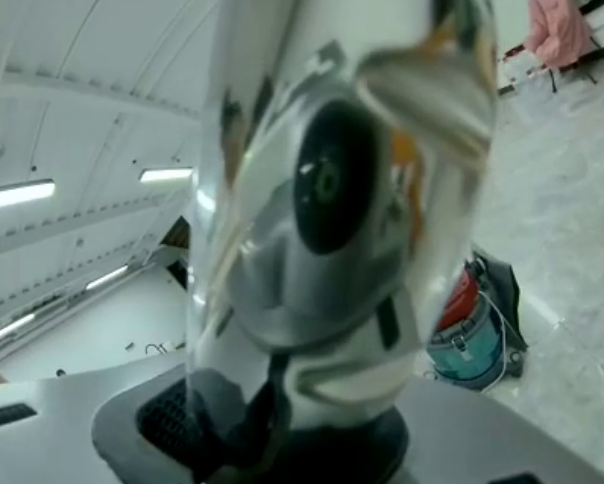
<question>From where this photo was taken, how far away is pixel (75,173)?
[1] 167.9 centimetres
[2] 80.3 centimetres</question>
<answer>1</answer>
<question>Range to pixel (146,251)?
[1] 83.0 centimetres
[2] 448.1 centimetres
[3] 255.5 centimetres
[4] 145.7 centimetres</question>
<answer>2</answer>
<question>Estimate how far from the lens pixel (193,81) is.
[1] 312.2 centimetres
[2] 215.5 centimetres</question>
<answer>2</answer>
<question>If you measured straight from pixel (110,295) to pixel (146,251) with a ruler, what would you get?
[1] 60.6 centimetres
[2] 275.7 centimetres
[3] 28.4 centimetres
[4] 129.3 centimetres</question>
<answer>4</answer>
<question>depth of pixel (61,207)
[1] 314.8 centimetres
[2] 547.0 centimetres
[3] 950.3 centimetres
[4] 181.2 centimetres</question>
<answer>4</answer>
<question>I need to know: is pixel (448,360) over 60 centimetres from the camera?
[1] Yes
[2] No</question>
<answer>1</answer>
